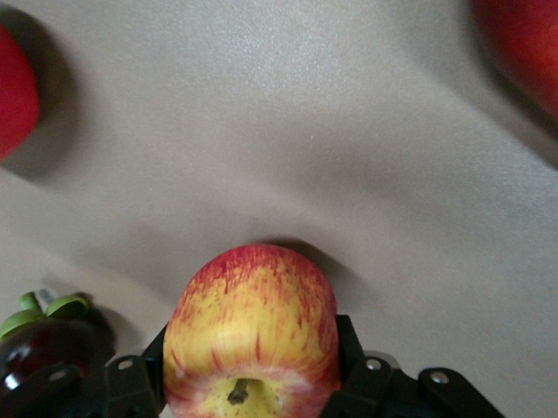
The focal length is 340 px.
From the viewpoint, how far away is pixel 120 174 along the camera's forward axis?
167mm

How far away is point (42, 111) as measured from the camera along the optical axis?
0.17 m

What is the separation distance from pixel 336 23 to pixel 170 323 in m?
0.13

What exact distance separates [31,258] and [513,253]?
0.25m

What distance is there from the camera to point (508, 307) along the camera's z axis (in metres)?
0.15

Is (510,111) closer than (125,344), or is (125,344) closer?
(510,111)

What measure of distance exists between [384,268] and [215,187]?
0.285 feet

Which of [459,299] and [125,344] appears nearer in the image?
[459,299]

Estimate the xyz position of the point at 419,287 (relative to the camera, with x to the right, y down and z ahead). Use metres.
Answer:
(0.063, 0.034, 0.154)

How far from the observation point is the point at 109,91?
15.4 centimetres

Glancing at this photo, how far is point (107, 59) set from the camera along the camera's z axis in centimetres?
15.0

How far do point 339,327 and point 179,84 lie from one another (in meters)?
0.12

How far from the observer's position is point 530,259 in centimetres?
14.0

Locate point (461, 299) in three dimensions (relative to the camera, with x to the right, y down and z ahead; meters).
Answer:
(0.081, 0.039, 0.151)

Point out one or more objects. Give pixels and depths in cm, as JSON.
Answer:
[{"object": "apple", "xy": [251, 336], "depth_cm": 10.3}]

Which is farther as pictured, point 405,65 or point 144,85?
point 144,85

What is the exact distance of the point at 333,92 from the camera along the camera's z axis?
0.447 ft

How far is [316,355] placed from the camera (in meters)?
0.11
